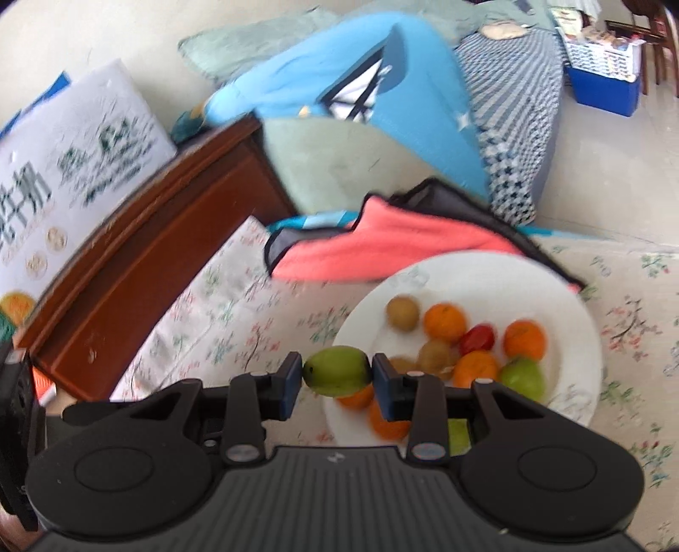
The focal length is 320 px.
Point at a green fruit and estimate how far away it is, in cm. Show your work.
Pixel: (338, 370)
Endpoints: (330, 347), (343, 397)
Size in the image = sqrt((343 - 330)^2 + (397 - 347)^2) = 52 px
Real size: about 2.2 cm
Depth = focal length * real size / size in the image = 320 * 2.2 / 52 = 13.5 cm
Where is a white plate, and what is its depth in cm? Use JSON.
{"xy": [565, 297], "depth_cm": 18.8}
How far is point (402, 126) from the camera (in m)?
0.29
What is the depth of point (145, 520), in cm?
3.3
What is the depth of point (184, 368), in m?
0.34
